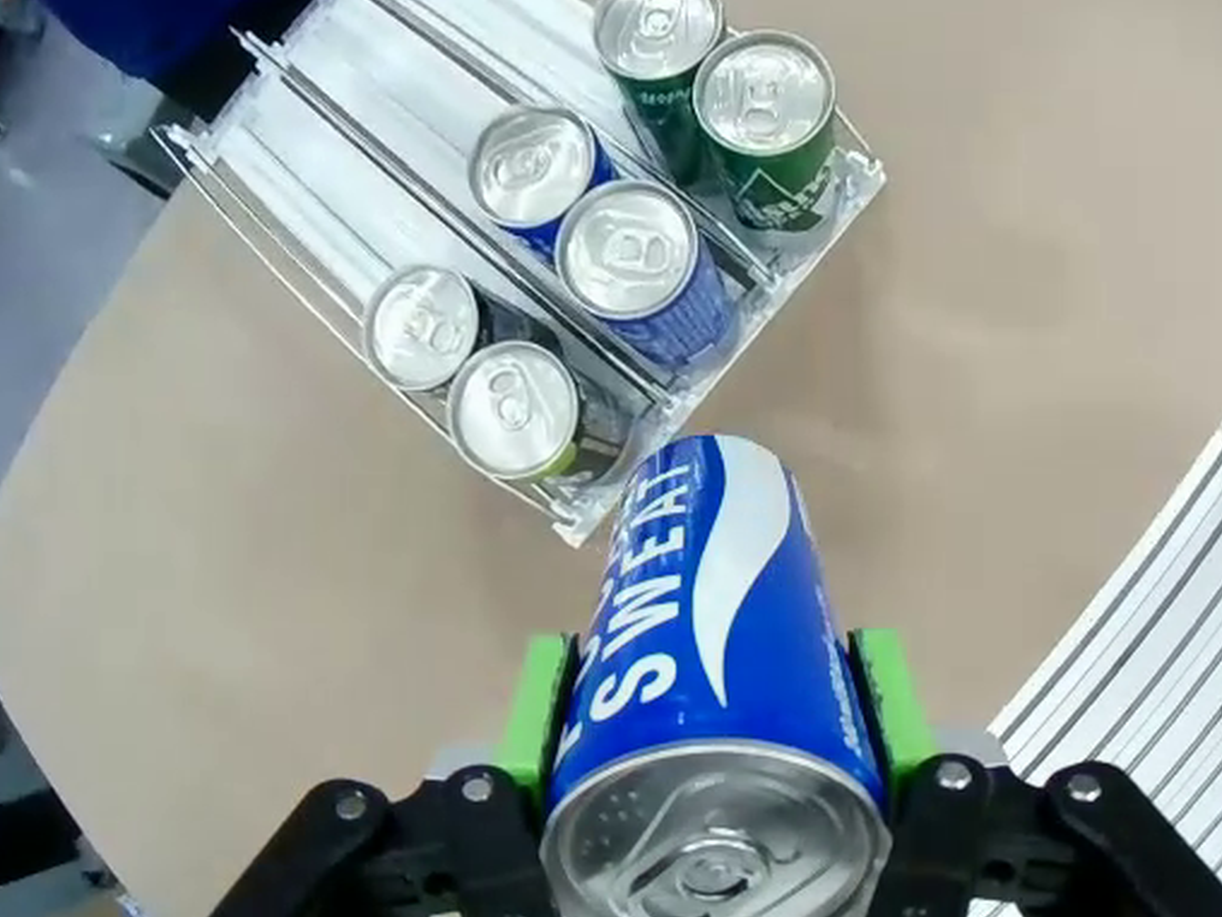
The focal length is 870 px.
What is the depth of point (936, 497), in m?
0.418
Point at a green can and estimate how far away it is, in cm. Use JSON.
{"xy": [766, 95], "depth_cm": 30.4}
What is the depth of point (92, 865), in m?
1.355
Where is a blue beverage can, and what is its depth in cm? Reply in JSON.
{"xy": [718, 788], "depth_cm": 9.9}
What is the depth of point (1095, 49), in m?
0.433
